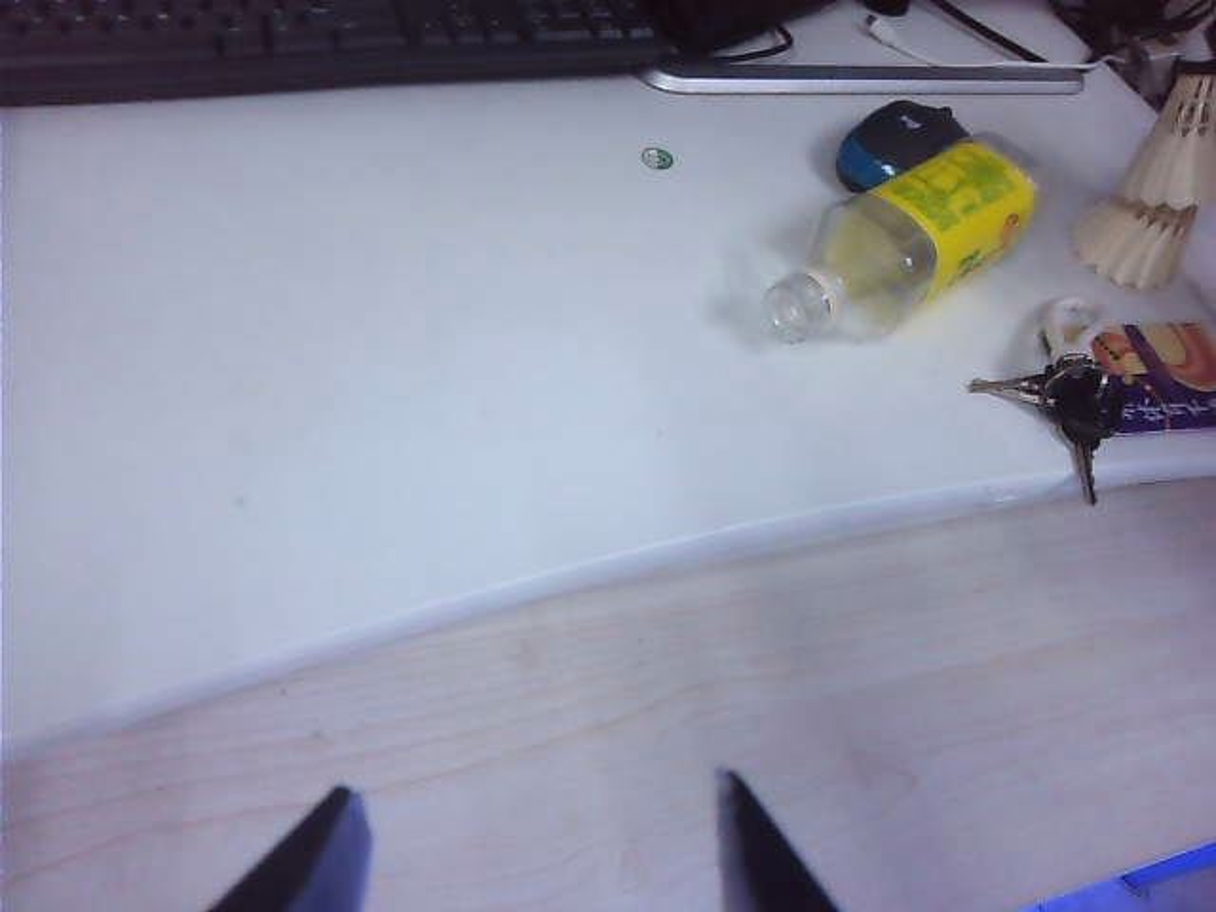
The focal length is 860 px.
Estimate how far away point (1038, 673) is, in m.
0.397
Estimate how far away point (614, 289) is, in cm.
42.1
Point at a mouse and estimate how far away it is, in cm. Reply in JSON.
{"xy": [897, 133], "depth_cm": 47.4}
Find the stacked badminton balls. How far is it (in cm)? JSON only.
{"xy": [1144, 213], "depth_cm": 46.2}
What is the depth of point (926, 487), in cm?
37.8
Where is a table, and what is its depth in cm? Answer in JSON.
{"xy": [382, 380], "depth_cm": 36.5}
